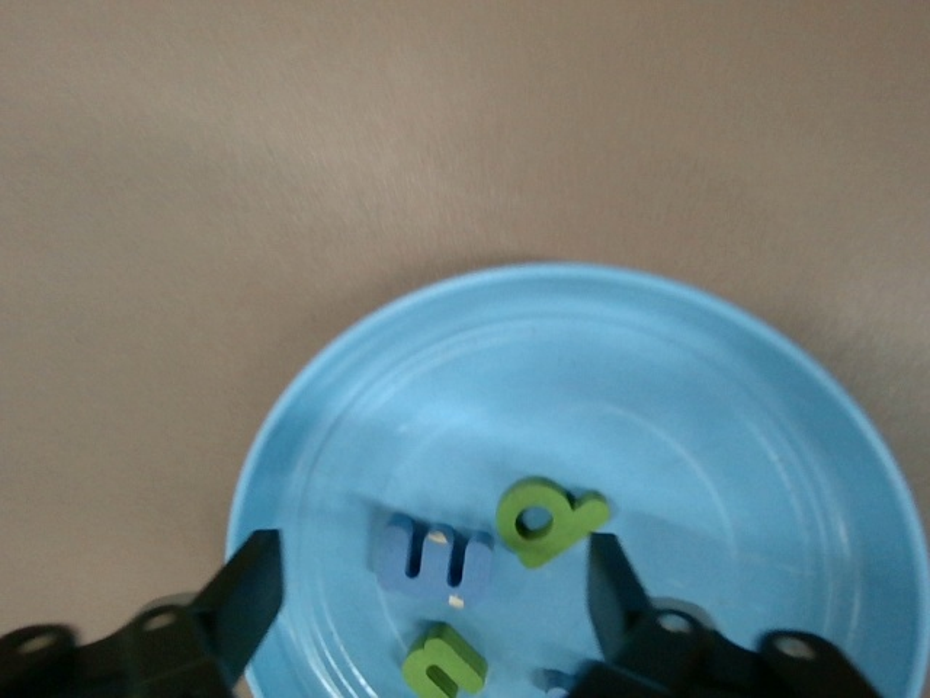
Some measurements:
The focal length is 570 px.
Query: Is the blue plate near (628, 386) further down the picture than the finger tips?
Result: no
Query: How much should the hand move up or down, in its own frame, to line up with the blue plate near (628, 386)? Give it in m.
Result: 0.052 metres up
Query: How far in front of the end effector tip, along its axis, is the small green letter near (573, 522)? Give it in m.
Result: 0.011 metres
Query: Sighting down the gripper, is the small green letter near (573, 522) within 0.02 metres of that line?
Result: no
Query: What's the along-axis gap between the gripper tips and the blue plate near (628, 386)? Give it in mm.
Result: 11 millimetres
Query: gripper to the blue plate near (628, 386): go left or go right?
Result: right
